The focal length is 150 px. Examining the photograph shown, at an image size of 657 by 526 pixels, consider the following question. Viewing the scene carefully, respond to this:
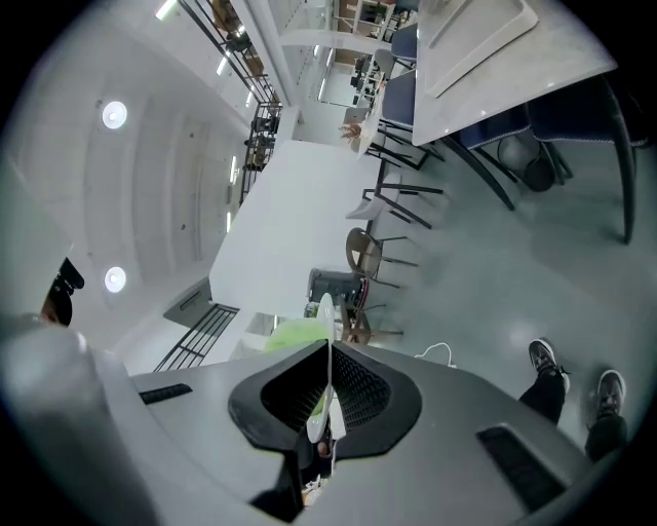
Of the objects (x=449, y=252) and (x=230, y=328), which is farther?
(x=230, y=328)

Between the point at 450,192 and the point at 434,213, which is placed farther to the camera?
the point at 434,213

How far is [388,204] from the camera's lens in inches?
48.26

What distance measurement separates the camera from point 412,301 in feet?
4.672

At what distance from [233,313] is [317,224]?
3.161 m

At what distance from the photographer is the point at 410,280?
1532 mm

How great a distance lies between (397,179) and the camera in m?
1.138

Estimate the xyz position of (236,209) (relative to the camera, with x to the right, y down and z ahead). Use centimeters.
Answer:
(-344.2, -210.4, 503.5)

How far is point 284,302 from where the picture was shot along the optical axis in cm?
333.0

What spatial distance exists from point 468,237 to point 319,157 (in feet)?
8.829

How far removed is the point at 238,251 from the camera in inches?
119.65

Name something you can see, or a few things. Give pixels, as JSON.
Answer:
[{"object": "vegetable", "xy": [299, 332]}]

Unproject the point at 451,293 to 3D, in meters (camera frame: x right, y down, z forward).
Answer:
(0.897, 0.202, 0.964)

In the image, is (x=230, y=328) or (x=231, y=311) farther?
(x=231, y=311)

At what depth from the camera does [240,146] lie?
4.480m

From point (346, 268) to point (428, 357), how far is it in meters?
2.180

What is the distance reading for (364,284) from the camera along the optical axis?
2701 mm

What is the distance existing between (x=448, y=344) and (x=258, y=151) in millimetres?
5697
